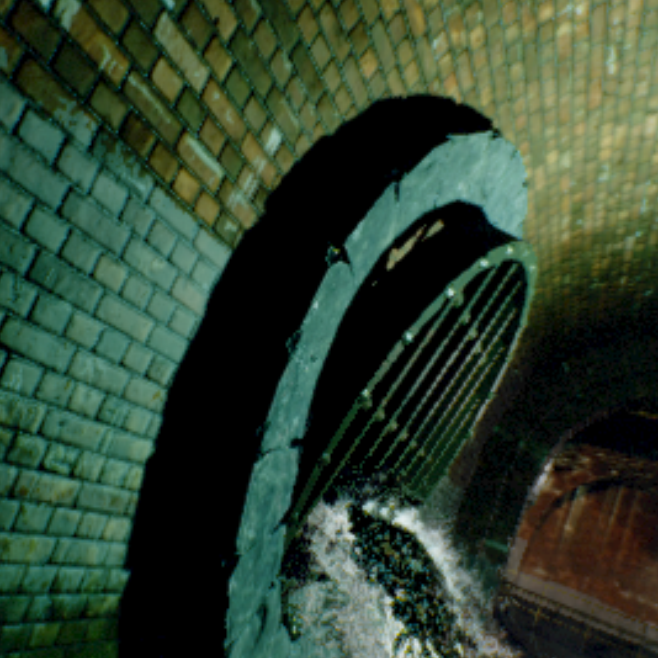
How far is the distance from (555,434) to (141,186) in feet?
26.9

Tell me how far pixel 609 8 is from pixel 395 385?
2.14m

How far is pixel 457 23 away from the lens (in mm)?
3464

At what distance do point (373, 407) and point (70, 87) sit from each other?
7.40ft

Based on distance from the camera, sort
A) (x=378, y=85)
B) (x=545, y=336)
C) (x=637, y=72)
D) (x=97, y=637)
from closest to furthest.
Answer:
(x=97, y=637) → (x=378, y=85) → (x=637, y=72) → (x=545, y=336)

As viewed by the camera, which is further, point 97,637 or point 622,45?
point 622,45

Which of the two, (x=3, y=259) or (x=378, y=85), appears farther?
(x=378, y=85)

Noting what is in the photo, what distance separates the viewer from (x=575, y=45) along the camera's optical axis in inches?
161

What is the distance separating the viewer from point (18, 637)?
239 cm

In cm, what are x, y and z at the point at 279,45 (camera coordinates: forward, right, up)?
(267, -17, 96)

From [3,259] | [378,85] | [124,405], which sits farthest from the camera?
[378,85]

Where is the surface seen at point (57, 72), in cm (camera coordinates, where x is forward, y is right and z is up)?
(188, -65, 62)

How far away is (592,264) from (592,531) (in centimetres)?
1804

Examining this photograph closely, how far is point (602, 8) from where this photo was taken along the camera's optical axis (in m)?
3.91

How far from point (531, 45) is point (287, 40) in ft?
5.69

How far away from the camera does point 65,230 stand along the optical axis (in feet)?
6.77

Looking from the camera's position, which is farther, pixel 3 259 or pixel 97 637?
pixel 97 637

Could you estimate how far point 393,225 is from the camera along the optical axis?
345 centimetres

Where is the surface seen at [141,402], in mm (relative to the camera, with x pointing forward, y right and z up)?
(2643, -634, -249)

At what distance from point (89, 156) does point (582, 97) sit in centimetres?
337

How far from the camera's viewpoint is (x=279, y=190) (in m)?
3.04

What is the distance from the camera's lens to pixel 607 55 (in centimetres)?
428

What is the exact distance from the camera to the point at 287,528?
3.44 meters
